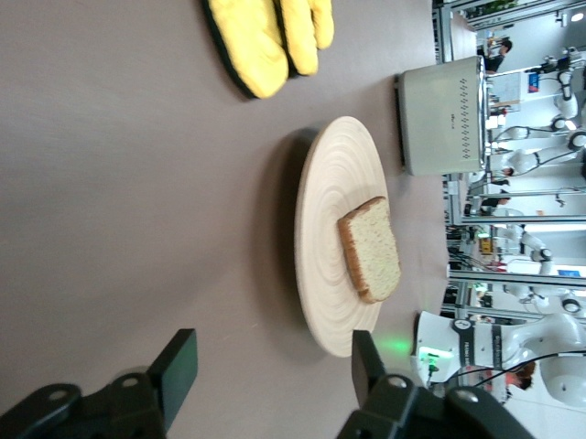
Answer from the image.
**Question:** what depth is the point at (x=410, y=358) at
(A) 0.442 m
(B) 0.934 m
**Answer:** B

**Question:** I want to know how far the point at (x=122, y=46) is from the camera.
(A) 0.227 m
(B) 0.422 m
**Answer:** A

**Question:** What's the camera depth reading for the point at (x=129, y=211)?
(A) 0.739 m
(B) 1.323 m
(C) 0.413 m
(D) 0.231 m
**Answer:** D

